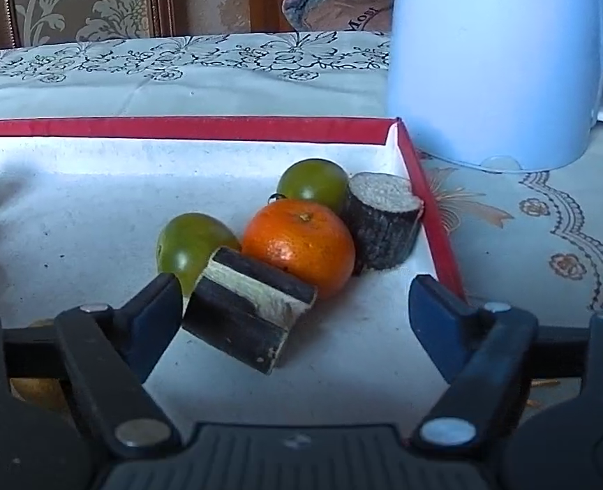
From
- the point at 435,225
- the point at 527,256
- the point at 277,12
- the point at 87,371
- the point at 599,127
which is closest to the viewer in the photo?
the point at 87,371

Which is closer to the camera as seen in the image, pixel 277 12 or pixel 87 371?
pixel 87 371

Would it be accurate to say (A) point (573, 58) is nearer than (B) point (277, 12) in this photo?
Yes

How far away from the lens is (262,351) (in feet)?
0.474

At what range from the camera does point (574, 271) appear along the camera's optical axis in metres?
0.214

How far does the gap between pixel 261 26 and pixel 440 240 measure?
1072mm

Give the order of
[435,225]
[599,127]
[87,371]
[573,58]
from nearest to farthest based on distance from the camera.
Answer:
1. [87,371]
2. [435,225]
3. [573,58]
4. [599,127]

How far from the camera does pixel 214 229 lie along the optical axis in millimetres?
198

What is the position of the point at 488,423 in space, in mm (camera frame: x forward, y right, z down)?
(62, 24, 24)

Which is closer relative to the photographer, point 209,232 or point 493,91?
point 209,232

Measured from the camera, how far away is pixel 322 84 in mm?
408

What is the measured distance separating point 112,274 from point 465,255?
0.514 ft

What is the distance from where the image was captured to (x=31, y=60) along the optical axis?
19.82 inches

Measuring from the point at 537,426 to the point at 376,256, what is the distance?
0.154 meters

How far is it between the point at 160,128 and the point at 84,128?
0.047 m

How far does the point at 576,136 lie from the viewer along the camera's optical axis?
0.293m

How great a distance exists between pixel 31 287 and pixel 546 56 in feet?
0.966

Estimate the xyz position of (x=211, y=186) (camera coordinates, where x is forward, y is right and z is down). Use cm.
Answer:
(27.4, -4.8, -3.1)

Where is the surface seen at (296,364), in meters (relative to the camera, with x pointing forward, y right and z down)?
(0.183, -0.002, 0.043)

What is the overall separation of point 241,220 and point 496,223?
0.413ft

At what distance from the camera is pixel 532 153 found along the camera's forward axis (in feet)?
0.948

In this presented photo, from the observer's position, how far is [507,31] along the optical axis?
0.844 ft

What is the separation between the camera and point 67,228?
0.805 ft
